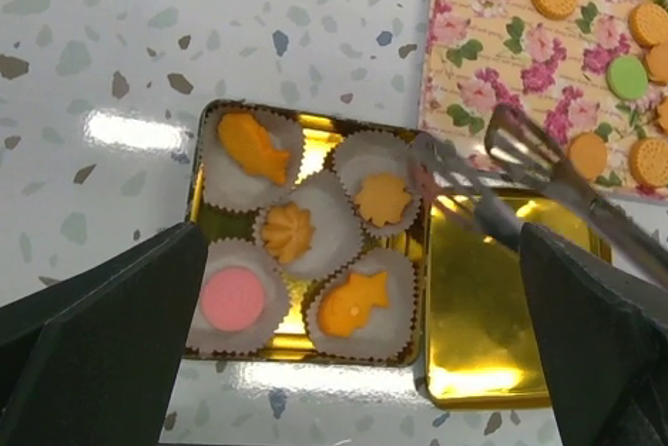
[request] Should a rope on the gold tin at column 198, row 181 be pulled leftwards to centre it in the frame?
[reply] no
[request] Hooking the floral tray at column 475, row 37 and towing it leftward across the picture would take it which way, toward the centre or away from the centre?
[reply] toward the centre
